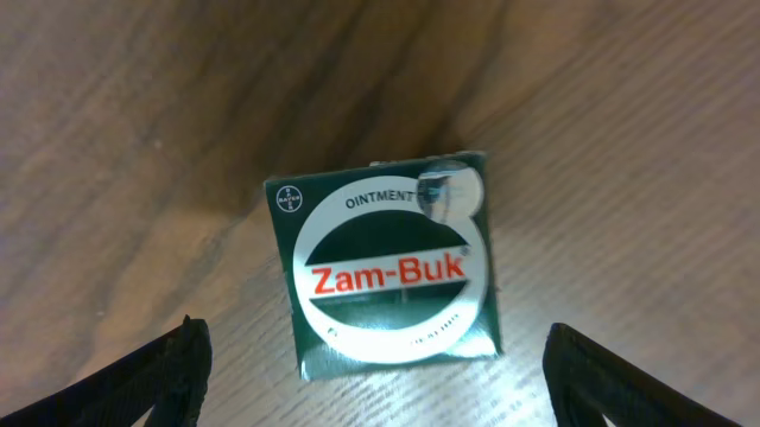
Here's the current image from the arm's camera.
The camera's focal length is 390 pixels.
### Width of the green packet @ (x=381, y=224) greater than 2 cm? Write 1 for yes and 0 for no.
1

